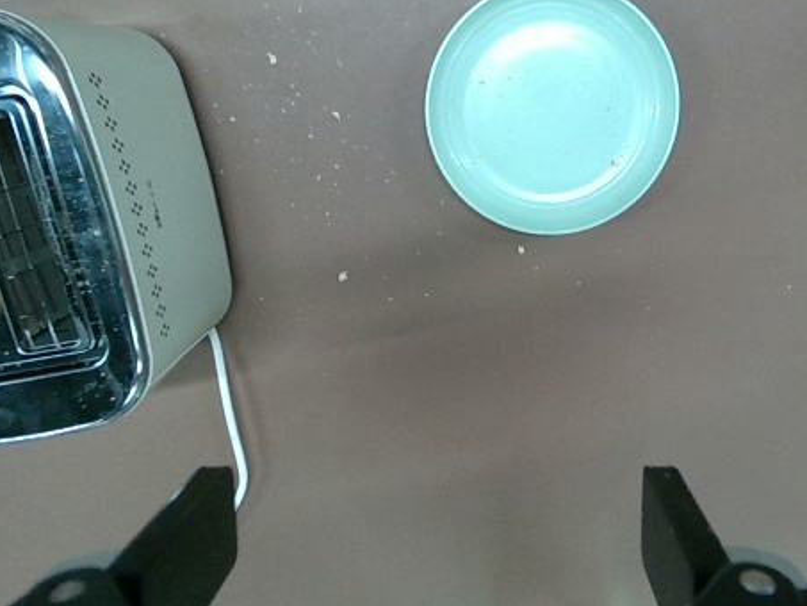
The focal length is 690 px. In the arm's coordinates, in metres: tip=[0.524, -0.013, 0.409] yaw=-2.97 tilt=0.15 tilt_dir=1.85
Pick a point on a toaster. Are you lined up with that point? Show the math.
Toaster: pixel (57, 127)
Where the gripper would land: (463, 180)
Error right in the picture ≈ -0.219 m
Error up in the picture ≈ 0.065 m
Picture right, in the arm's axes = (cos(yaw), sin(yaw)) = (cos(-2.97), sin(-2.97)) = (-0.985, -0.171)
Picture up, in the arm's axes = (-sin(yaw), cos(yaw)) = (0.171, -0.985)
Move = error right × picture right + error up × picture up = -0.219 × (-0.985, -0.171) + 0.065 × (0.171, -0.985) = (0.227, -0.027) m
New position = tip + move = (0.524, -0.013) + (0.227, -0.027) = (0.751, -0.040) m
Length of the move = √(0.227² + (-0.027)²) = 0.229 m
Lined up (within 0.02 m)? 0.229 ≥ 0.02, so no
